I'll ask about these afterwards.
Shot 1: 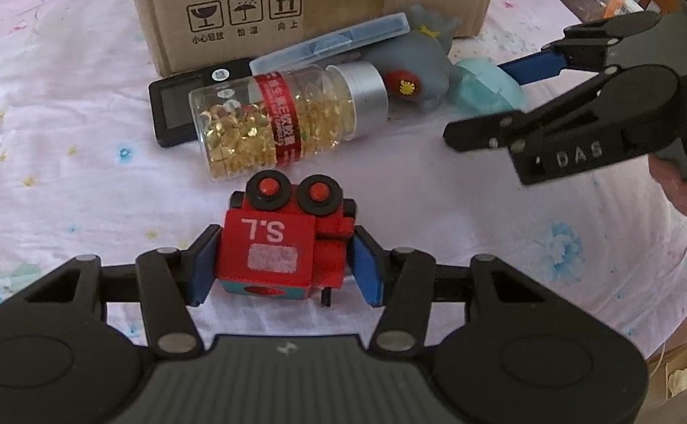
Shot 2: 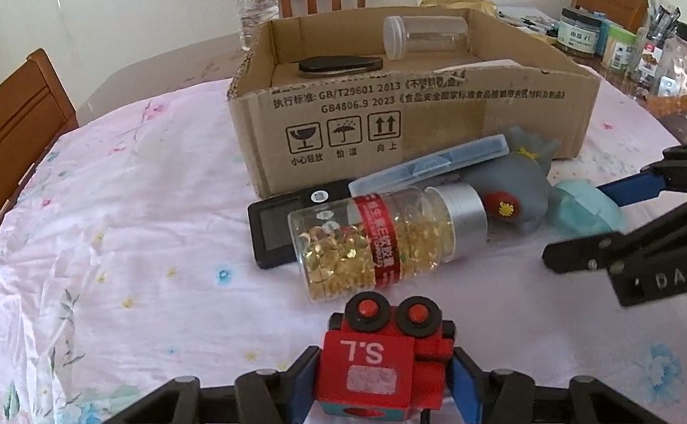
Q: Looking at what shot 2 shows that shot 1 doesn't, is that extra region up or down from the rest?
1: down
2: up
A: 2
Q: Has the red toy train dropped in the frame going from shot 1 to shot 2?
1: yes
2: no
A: 1
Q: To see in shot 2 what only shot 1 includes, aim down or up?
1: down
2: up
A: 1
